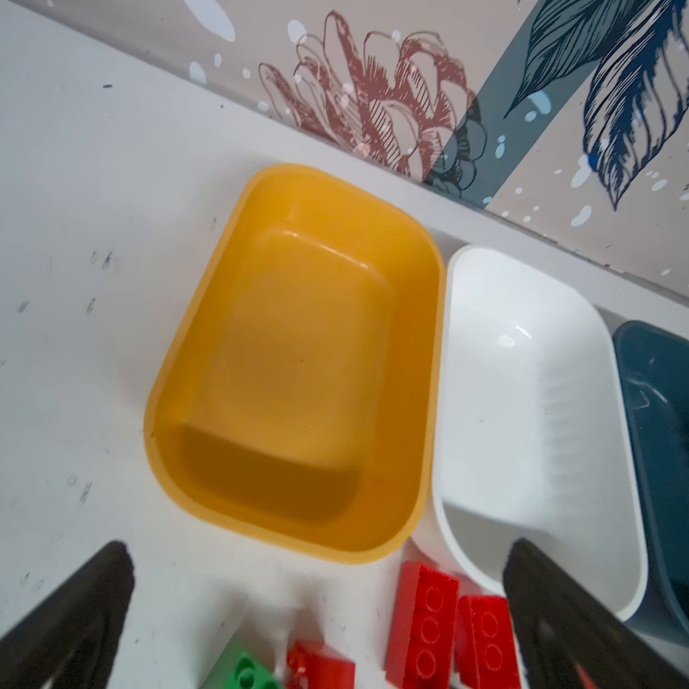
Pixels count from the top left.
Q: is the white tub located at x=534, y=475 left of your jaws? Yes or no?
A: No
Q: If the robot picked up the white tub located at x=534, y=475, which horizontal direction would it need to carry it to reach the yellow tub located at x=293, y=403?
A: left
